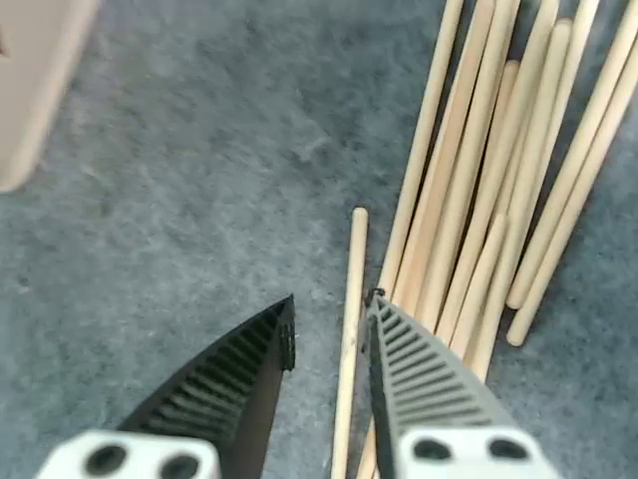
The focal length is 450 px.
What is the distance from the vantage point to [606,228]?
0.155 metres

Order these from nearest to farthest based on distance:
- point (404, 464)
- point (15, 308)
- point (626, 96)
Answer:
1. point (404, 464)
2. point (626, 96)
3. point (15, 308)

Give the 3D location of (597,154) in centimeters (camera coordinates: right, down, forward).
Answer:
(9.3, -2.8, 15.1)

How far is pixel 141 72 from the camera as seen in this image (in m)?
0.178

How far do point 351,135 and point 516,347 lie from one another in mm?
97

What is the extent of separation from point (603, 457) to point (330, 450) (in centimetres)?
9.9

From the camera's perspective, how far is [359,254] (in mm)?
166

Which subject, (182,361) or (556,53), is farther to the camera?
(182,361)

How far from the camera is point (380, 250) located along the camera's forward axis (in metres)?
0.167

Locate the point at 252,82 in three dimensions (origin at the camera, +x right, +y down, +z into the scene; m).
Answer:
(-0.025, -0.059, 0.170)

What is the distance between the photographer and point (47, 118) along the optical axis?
0.183 metres

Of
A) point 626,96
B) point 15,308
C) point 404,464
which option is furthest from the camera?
point 15,308

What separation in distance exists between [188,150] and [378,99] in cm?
7.5

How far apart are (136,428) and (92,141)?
0.139 m

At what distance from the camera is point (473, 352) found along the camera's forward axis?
159 millimetres

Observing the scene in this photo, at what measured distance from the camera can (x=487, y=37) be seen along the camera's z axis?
15.3 centimetres

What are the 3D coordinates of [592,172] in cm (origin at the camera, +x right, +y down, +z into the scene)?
(9.2, -2.2, 15.1)

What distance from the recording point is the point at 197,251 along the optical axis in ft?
0.585

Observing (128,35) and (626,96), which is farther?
(128,35)

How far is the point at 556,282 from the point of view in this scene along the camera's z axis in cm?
15.9

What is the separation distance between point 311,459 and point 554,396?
3.70 inches
